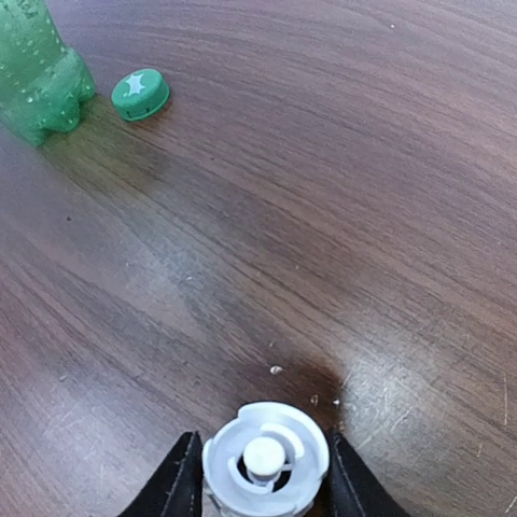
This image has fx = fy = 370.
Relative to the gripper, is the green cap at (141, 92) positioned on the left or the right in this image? left
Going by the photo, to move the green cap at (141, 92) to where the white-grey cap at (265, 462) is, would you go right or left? right
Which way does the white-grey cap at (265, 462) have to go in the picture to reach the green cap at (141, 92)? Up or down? up
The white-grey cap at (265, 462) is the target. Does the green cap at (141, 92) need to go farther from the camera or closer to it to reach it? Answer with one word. closer
